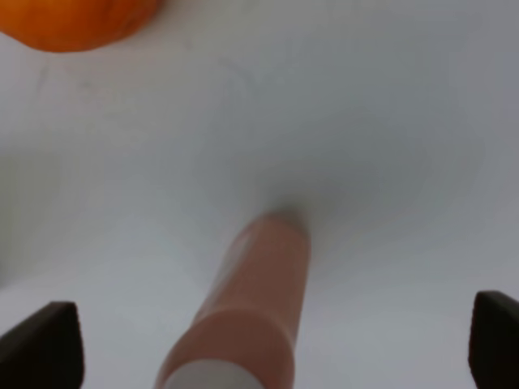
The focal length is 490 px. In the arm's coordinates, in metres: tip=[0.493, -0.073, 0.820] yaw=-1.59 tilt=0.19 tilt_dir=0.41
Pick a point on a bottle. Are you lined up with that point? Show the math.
Bottle: pixel (252, 301)
Spot straight below the gripper: (284, 224)
Error right in the image ≈ -0.009 m
Error up in the image ≈ -0.007 m
Image right, in the arm's axes = (cos(yaw), sin(yaw)) = (cos(-1.59), sin(-1.59)) = (-0.019, -1.000)
Image up, in the arm's axes = (-sin(yaw), cos(yaw)) = (1.000, -0.019)
Move = error right × image right + error up × image up = -0.009 × (-0.019, -1.000) + (-0.007) × (1.000, -0.019) = (-0.007, 0.009) m
New position = tip + move = (0.493, -0.073) + (-0.007, 0.009) = (0.486, -0.064) m
Length of the move = √((-0.007)² + 0.009²) = 0.011 m
Lined up (within 0.02 m)? 0.011 < 0.02, so yes
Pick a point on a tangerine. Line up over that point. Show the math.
Tangerine: pixel (72, 19)
Spot straight below the gripper: (284, 224)
Error right in the image ≈ -0.065 m
Error up in the image ≈ 0.077 m
Image right, in the arm's axes = (cos(yaw), sin(yaw)) = (cos(-1.59), sin(-1.59)) = (-0.019, -1.000)
Image up, in the arm's axes = (-sin(yaw), cos(yaw)) = (1.000, -0.019)
Move = error right × image right + error up × image up = -0.065 × (-0.019, -1.000) + 0.077 × (1.000, -0.019) = (0.078, 0.064) m
New position = tip + move = (0.493, -0.073) + (0.078, 0.064) = (0.571, -0.009) m
Length of the move = √(0.078² + 0.064²) = 0.101 m
Lined up already (within 0.02 m)? 0.101 ≥ 0.02, so no
